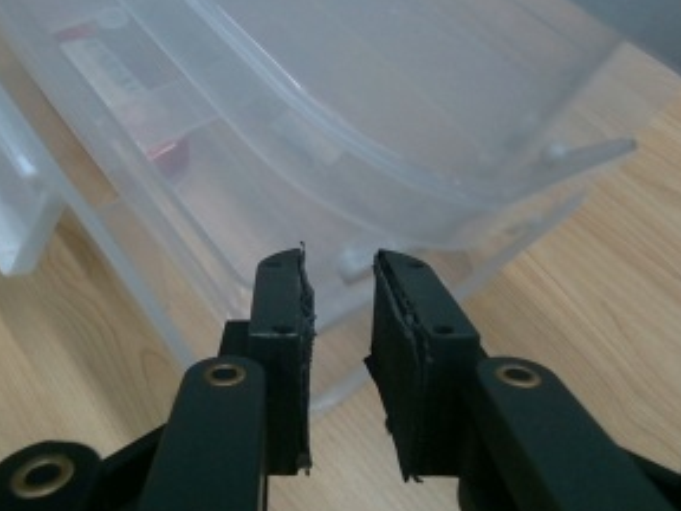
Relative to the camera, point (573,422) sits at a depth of 0.065 m.
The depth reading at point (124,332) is 0.250 m.
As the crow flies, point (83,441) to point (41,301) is 0.076 m.
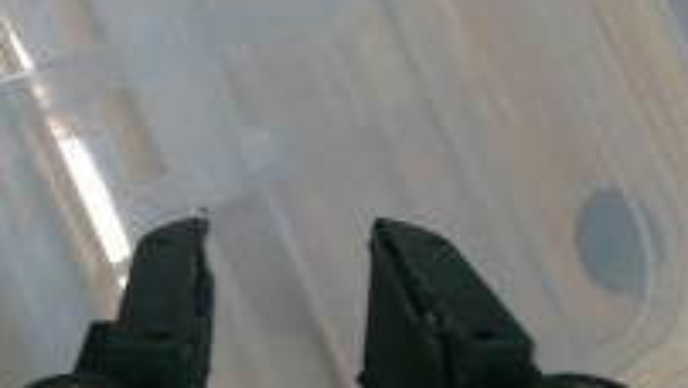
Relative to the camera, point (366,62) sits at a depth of 0.314 m.
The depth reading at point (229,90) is 0.285 m.
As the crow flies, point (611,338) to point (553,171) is 0.077 m.
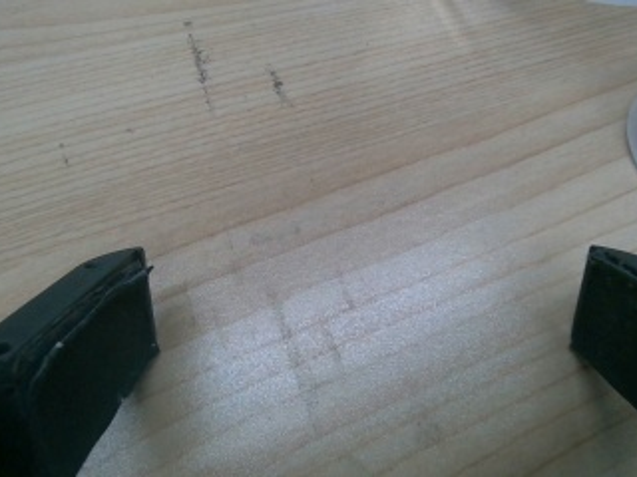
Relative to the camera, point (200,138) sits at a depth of 0.123 m.
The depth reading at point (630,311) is 0.073 m.
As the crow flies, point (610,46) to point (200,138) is 0.135 m.
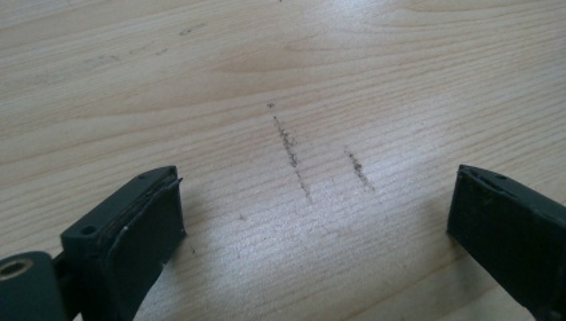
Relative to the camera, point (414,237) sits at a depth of 0.097 m.
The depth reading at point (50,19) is 0.137 m.
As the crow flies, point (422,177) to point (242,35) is 0.098 m.
